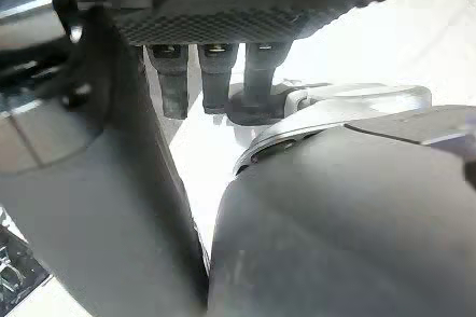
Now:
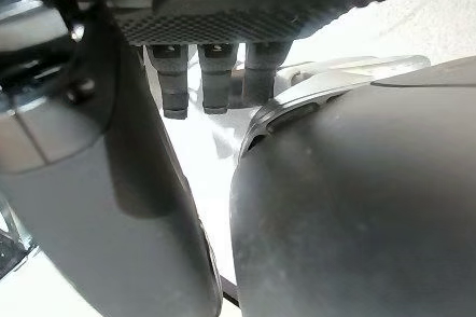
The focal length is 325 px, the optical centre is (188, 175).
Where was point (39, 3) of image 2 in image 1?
moved
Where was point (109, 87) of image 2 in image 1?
on the gripper
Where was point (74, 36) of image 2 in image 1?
moved
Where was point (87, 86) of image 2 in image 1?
on the gripper
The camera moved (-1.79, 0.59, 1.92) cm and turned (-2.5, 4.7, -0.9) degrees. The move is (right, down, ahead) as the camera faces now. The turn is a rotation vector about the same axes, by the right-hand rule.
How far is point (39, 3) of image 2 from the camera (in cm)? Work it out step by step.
Same point in image 1: it moved, so can't triangulate
Depth by eye: about 4.3 cm
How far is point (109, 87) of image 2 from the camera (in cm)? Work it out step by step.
Same point in image 1: it moves with the camera, so can't triangulate
Depth by eye: about 4.7 cm
